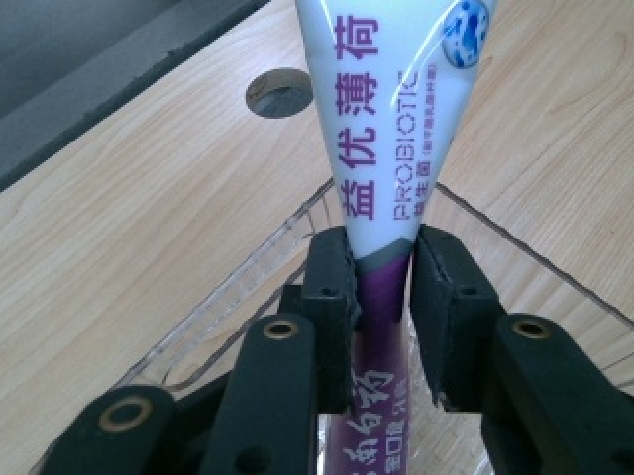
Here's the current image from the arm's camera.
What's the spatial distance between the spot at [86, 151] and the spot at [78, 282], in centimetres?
Close to 9.8 centimetres.
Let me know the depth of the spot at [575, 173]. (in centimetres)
It's roughly 23.8 centimetres from the lens.
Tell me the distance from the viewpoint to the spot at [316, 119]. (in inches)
Looks like 11.1 inches.
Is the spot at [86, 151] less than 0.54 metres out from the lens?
yes
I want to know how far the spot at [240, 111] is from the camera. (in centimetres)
Its depth is about 29.3 centimetres.
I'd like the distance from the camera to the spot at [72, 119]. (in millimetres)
Maybe 1226 millimetres.
